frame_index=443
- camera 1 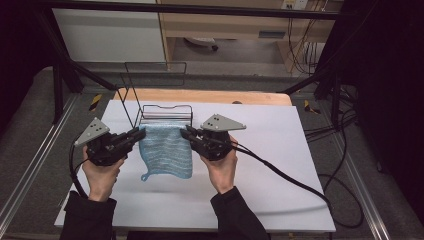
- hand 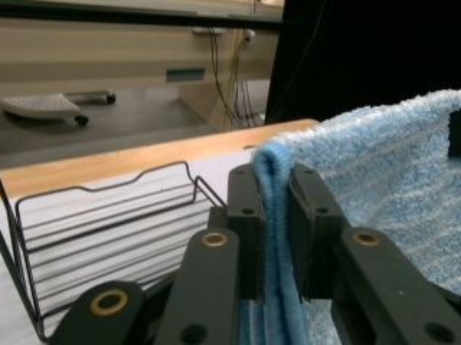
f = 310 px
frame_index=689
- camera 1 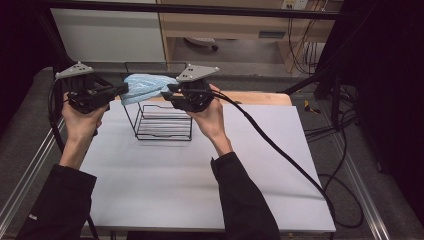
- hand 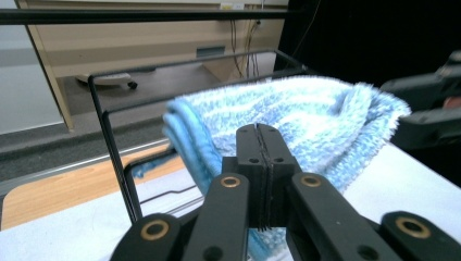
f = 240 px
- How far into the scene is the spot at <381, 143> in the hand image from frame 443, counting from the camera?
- Close to 11.8 cm.
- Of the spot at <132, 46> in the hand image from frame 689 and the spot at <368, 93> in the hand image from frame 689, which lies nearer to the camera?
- The spot at <368, 93> in the hand image from frame 689 is the nearer one.
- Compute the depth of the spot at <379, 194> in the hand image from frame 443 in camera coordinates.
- Maybe 12.4 cm.
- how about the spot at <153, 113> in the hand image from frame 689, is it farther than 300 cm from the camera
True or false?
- False.
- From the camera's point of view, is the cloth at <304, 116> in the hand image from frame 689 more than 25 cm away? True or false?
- False.
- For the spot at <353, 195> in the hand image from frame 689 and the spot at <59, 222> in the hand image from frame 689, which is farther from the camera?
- The spot at <353, 195> in the hand image from frame 689 is farther.
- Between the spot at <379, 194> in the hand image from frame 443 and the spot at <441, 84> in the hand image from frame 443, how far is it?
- I get 132.0 cm.
